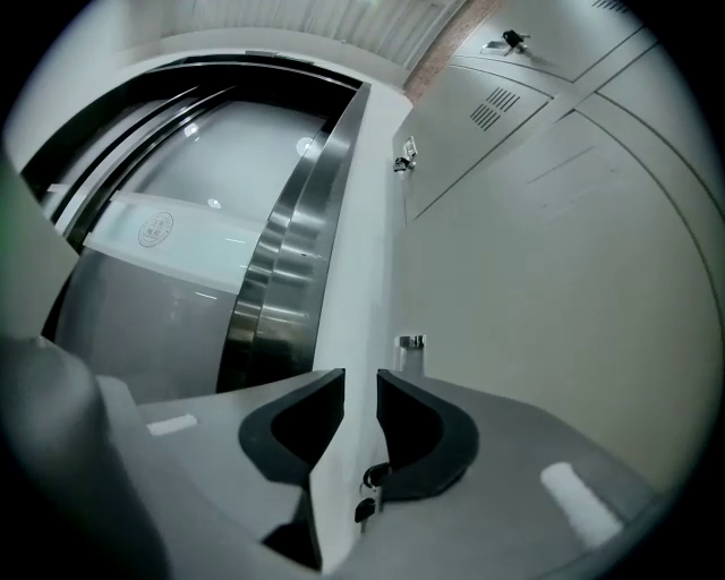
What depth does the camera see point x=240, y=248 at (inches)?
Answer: Roughly 15.8 in from the viewpoint.
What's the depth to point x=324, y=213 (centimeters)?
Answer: Around 26.8 cm.
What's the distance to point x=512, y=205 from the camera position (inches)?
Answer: The depth is 4.2 in.
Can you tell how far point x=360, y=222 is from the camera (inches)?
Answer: I'd estimate 11.9 in.
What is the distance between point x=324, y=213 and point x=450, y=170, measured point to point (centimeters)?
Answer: About 20.0 cm, straight-line.
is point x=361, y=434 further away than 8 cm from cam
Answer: yes
